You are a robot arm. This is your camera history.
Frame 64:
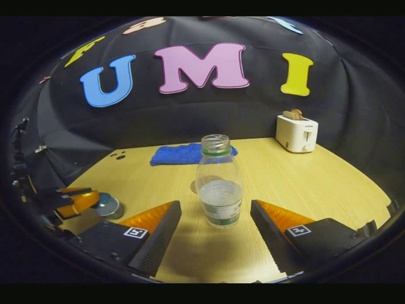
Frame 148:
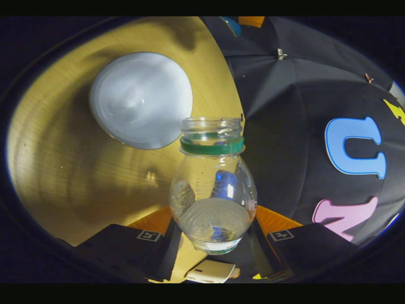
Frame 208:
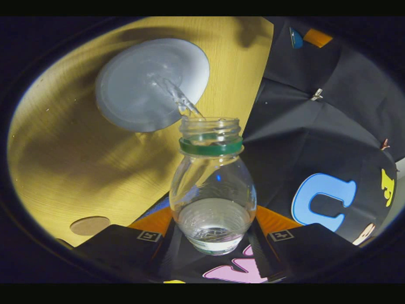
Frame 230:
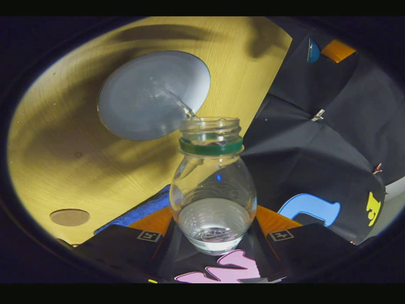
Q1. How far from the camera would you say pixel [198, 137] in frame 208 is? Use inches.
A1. Approximately 3.0 inches

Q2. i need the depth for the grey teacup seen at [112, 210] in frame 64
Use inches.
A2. Approximately 10.3 inches

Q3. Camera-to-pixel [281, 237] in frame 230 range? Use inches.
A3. Approximately 2.5 inches

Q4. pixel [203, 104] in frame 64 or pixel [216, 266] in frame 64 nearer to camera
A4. Pixel [216, 266] in frame 64

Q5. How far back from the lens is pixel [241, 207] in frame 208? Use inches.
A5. Approximately 3.3 inches

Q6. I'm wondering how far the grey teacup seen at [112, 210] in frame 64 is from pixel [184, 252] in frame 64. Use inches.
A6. Approximately 7.7 inches

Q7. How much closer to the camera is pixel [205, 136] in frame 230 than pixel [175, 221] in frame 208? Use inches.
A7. 0.9 inches

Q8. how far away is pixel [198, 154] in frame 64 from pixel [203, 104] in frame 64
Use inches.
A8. Approximately 11.0 inches

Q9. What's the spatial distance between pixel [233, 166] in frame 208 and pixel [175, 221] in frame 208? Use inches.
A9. Approximately 2.6 inches

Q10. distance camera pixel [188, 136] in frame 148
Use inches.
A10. Approximately 3.2 inches

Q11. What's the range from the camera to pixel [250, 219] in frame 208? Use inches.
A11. Approximately 3.5 inches

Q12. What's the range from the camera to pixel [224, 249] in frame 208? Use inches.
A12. Approximately 3.8 inches

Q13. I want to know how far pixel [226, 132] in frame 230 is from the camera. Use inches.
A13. Approximately 3.0 inches

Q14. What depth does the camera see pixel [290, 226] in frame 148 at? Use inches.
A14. Approximately 3.0 inches

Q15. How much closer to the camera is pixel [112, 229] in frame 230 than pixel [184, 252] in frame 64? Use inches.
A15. 5.1 inches

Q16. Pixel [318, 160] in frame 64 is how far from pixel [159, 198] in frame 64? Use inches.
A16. Approximately 24.4 inches

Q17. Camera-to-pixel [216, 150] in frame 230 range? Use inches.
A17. Approximately 3.0 inches

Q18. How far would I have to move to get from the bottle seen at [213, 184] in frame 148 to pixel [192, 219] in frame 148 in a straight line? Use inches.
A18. Approximately 1.3 inches

